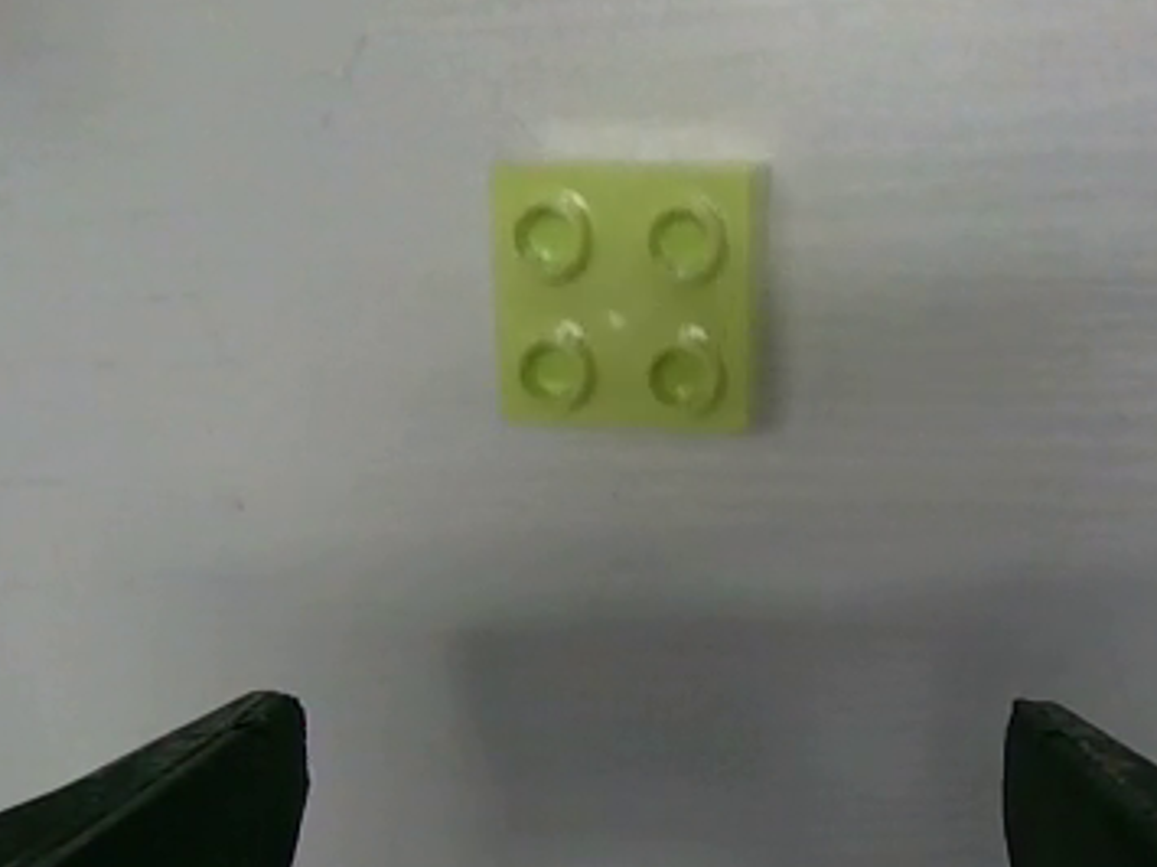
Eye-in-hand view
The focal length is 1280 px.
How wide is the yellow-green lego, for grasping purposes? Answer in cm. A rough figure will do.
3
